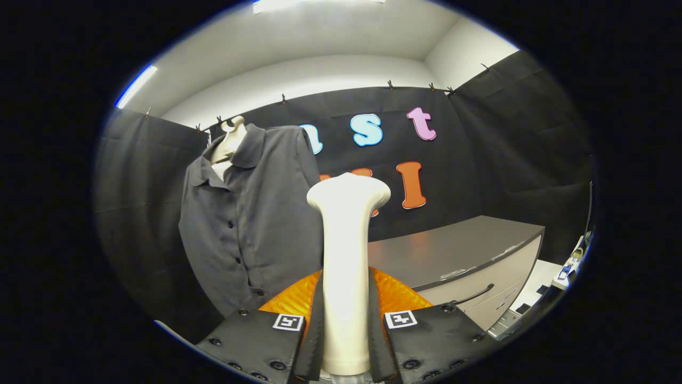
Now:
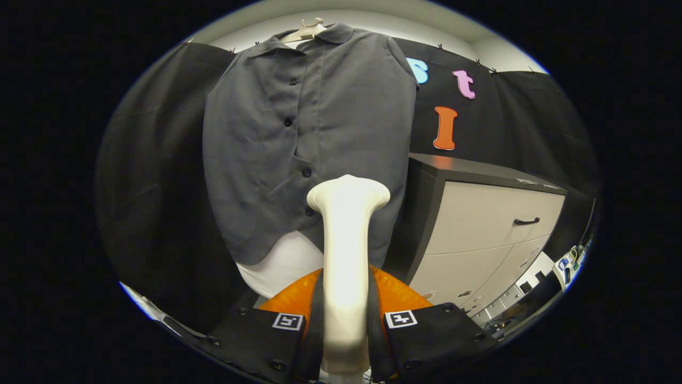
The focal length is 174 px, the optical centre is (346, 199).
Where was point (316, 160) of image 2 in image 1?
[263, 286]
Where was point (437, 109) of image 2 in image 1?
[398, 168]
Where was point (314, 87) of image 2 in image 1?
[245, 231]
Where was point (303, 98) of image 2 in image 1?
[241, 241]
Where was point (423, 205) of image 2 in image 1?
hidden
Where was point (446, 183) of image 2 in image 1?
hidden
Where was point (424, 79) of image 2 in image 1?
[379, 137]
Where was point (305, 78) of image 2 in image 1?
[237, 220]
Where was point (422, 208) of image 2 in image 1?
hidden
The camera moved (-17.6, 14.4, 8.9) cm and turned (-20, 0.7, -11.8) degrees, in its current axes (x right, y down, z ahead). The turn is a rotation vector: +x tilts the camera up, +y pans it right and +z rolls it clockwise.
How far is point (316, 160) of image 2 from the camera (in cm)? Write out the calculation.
Same point in image 1: (263, 286)
Lens distortion: too large to triangulate
Depth by eye ≈ 28.1 cm
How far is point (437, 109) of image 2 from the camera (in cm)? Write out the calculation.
Same point in image 1: (398, 168)
Lens distortion: too large to triangulate
Depth by eye ≈ 85.9 cm
